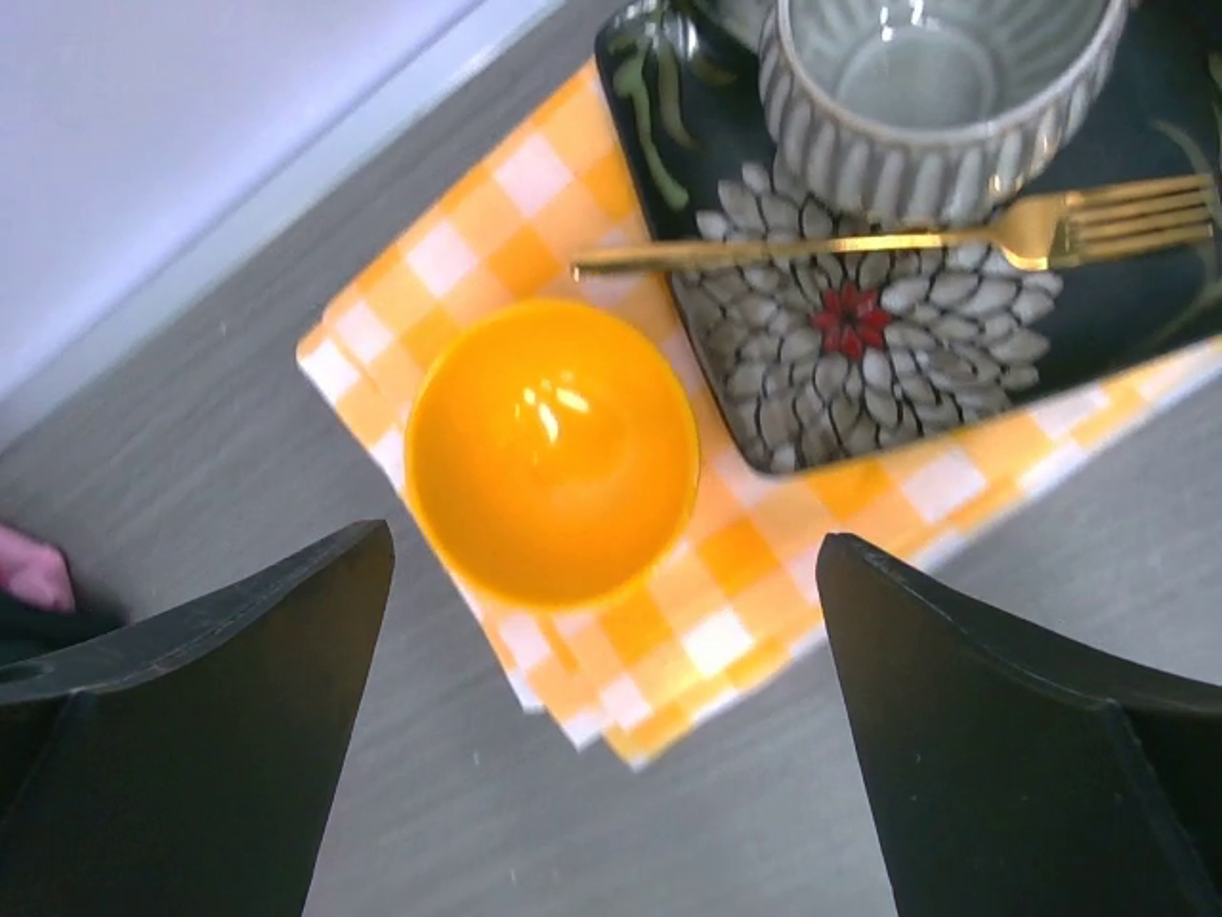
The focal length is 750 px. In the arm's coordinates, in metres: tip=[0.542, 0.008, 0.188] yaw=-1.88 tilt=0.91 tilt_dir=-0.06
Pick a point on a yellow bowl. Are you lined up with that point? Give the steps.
Yellow bowl: at (554, 453)
Going straight down, the gripper lands at: (722, 503)
Error right in the image: about -0.063 m
Error up in the image: about 0.019 m
Image right, in the arm's axes = (cos(yaw), sin(yaw)) = (cos(-1.88), sin(-1.88)) = (-0.304, -0.953)
Image up, in the arm's axes = (-sin(yaw), cos(yaw)) = (0.953, -0.304)
Move = error right * image right + error up * image up = -0.063 * (-0.304, -0.953) + 0.019 * (0.953, -0.304) = (0.037, 0.054) m
New position = tip + move = (0.542, 0.008) + (0.037, 0.054) = (0.579, 0.062) m
Length of the move = sqrt(0.037^2 + 0.054^2) = 0.065 m
Lined up (within 0.02 m)? 0.065 >= 0.02, so no
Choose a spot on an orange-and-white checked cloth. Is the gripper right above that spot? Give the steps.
Orange-and-white checked cloth: at (638, 669)
Going straight down, the gripper lands at: (722, 503)
Error right in the image: about -0.033 m
Error up in the image: about -0.069 m
Image right, in the arm's axes = (cos(yaw), sin(yaw)) = (cos(-1.88), sin(-1.88)) = (-0.304, -0.953)
Image up, in the arm's axes = (-sin(yaw), cos(yaw)) = (0.953, -0.304)
Move = error right * image right + error up * image up = -0.033 * (-0.304, -0.953) + (-0.069) * (0.953, -0.304) = (-0.056, 0.052) m
New position = tip + move = (0.542, 0.008) + (-0.056, 0.052) = (0.486, 0.060) m
Length of the move = sqrt((-0.056)^2 + 0.052^2) = 0.076 m
Lined up (within 0.02 m)? 0.076 >= 0.02, so no
